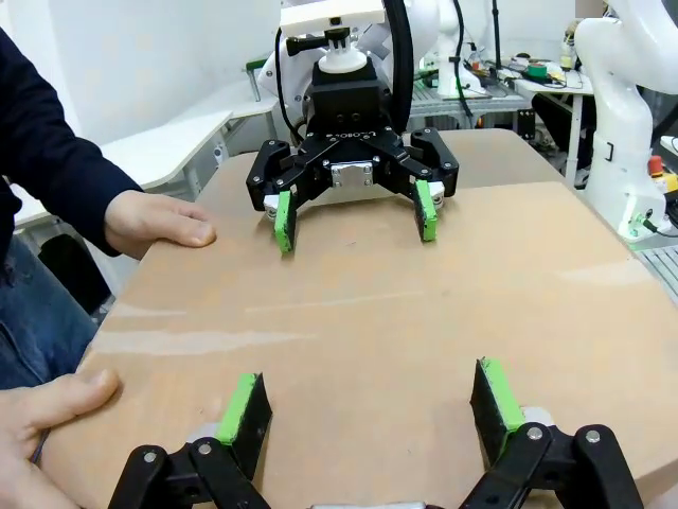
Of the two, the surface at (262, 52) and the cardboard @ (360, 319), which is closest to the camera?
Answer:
The cardboard @ (360, 319).
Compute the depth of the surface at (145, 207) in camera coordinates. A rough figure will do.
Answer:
Around 0.29 m.
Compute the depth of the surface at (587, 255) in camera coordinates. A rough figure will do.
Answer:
Around 0.20 m.
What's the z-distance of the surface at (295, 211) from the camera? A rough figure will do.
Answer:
Around 0.27 m.
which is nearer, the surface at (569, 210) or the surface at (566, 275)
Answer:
The surface at (566, 275).
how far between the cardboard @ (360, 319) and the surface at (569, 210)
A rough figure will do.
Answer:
Around 0.18 m.
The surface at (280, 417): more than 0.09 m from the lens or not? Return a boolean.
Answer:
True
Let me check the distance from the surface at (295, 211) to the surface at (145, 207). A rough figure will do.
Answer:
Around 0.13 m.
